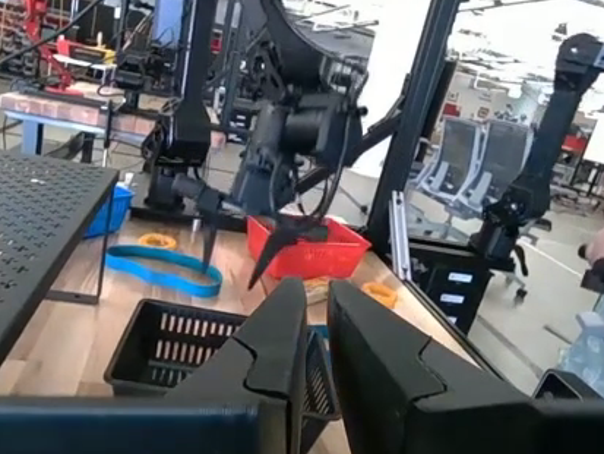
Input: Could you estimate how far the point at (82, 229) is from the camera? A rough figure will do.
Output: 29cm
Input: Checking: how far is the point at (414, 76) from my camera right now? A rough figure will do.
Output: 75cm
Input: Is the point at (252, 359) further away from the camera than the point at (51, 192)? Yes or no?
Output: no
Input: how far away is the point at (410, 144) from the camera in this shot
A rough figure will do.
Output: 77cm
Input: I want to know how far the point at (85, 340) is from the camera. A rough figure will do.
Output: 39cm
